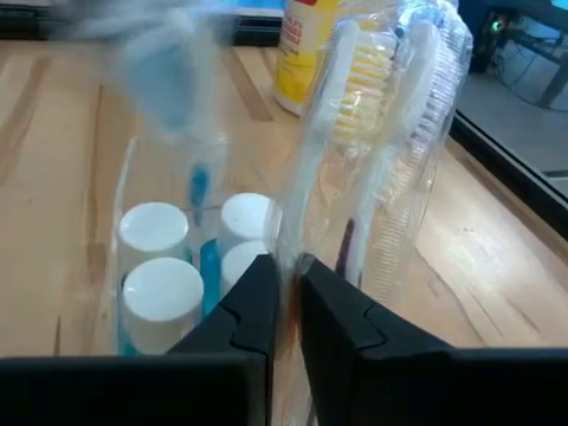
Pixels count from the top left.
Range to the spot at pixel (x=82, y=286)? 0.7 feet
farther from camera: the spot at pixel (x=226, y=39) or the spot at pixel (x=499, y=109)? the spot at pixel (x=499, y=109)
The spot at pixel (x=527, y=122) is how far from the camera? 7.9 feet
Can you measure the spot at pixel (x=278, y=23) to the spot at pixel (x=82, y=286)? 1.4 feet
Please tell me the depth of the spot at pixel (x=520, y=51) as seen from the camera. 9.6 feet
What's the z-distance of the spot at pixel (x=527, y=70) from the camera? 9.3 feet
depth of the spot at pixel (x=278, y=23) 1.7 feet
